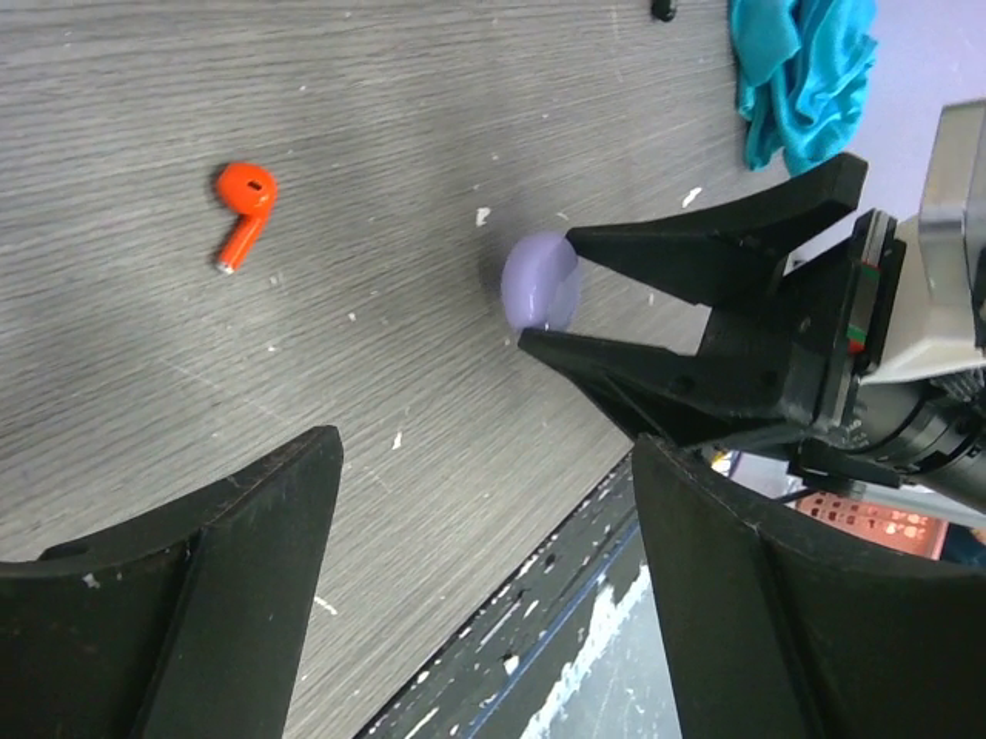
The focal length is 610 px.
The red earbud at <244, 185> stays where it is. Does the lilac earbud at <543, 273> need to be moved left or right to reach it? Answer in JSON. -> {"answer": "left"}
Quick check: if the gripper pushes 20 centimetres straight ahead, do the fingertips stop short of the red earbud at <244, 185>? Answer in JSON. -> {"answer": false}
